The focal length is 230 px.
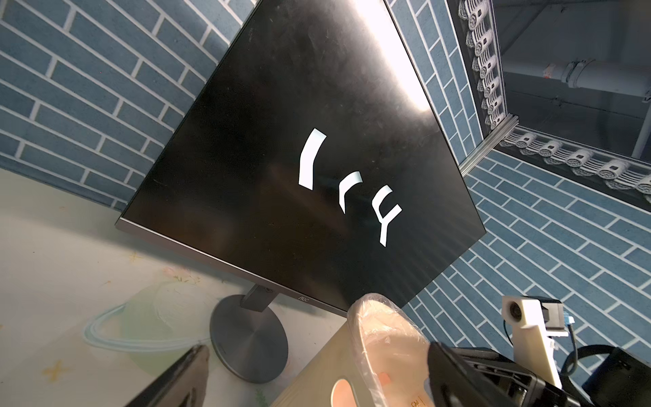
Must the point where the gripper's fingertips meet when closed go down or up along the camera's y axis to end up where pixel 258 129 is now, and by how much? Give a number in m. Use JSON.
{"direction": "up", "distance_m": 0.142}

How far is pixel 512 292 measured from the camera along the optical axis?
672mm

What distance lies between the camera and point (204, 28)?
1.368 feet

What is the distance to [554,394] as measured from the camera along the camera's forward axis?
0.704 ft

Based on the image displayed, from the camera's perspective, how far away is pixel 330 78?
252 millimetres

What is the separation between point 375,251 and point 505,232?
1.895 feet

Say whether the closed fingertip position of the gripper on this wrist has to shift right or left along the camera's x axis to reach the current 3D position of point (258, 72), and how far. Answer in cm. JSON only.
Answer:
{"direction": "left", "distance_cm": 6.0}

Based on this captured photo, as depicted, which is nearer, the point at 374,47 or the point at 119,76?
the point at 374,47

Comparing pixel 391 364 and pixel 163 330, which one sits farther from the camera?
pixel 163 330

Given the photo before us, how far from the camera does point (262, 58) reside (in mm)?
222

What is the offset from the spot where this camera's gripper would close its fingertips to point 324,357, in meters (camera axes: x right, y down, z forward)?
(0.007, 0.103, 0.171)

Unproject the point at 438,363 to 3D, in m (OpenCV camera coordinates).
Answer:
(0.042, 0.048, 0.079)

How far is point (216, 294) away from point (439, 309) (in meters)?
0.714

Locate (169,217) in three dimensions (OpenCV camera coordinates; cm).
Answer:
(-17.8, 0.1, 27.2)

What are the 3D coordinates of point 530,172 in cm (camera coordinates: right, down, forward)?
(69.0, -13.8, 74.0)

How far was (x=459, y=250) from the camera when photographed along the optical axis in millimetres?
543

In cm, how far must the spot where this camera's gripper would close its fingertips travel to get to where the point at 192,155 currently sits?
23.2

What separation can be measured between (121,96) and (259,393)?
0.587 m

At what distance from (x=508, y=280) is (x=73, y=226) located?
3.529 ft

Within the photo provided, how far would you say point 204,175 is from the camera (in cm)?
26.1

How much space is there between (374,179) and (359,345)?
0.709 feet

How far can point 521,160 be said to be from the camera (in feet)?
2.515

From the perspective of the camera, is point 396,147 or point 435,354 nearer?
point 435,354

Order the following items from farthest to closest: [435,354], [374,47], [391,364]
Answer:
[391,364] → [374,47] → [435,354]

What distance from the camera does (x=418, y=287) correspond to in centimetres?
57.0

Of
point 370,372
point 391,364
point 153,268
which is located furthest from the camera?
point 153,268

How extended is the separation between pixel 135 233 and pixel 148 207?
0.038 m
